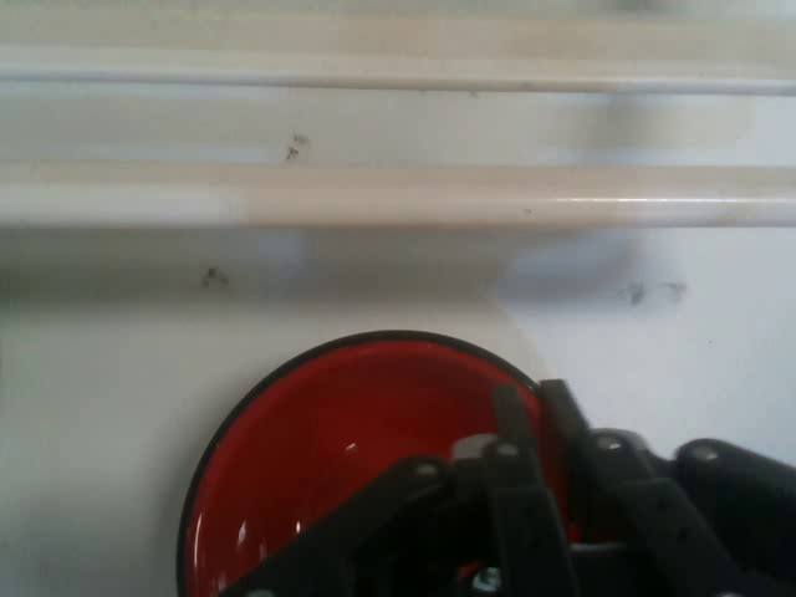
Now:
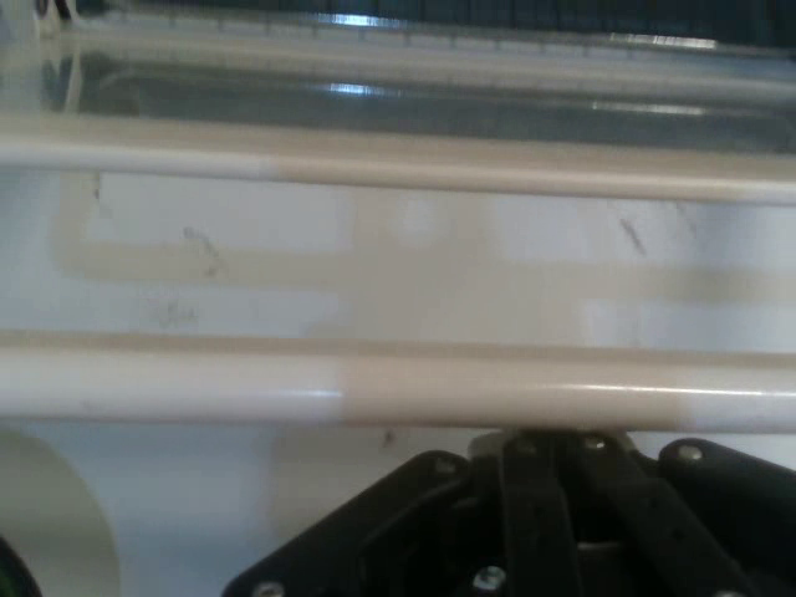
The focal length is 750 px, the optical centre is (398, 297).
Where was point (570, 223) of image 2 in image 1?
out of view
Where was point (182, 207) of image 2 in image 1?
out of view
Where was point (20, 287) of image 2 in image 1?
out of view
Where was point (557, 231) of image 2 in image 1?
out of view
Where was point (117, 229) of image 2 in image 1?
out of view
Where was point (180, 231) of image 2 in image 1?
out of view
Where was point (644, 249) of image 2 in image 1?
out of view
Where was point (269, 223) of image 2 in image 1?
out of view
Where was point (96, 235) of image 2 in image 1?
out of view
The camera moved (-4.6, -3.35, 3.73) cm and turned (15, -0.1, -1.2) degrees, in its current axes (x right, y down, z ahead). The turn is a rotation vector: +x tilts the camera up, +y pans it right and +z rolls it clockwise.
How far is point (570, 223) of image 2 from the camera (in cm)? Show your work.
Same point in image 1: out of view, so can't triangulate
Estimated depth ≈ 38.6 cm
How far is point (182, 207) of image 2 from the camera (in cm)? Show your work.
Same point in image 1: out of view, so can't triangulate
Estimated depth ≈ 36.8 cm
